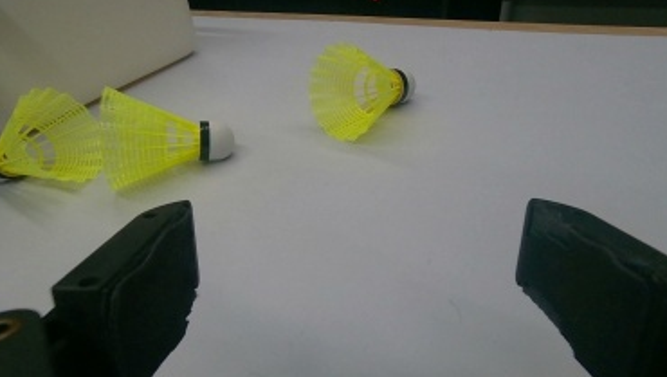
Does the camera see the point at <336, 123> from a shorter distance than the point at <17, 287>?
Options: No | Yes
No
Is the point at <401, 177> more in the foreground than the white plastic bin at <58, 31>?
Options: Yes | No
Yes
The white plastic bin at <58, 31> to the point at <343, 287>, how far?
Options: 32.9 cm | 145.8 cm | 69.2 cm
32.9 cm
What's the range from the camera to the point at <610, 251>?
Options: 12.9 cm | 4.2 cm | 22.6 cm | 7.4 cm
7.4 cm
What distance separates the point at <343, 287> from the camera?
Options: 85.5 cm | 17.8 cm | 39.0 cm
17.8 cm
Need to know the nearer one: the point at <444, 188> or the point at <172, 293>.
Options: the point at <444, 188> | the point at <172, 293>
the point at <172, 293>
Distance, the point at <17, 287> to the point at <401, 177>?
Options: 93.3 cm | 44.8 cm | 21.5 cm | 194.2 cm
21.5 cm
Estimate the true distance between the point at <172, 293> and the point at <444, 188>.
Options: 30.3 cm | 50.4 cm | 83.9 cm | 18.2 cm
18.2 cm
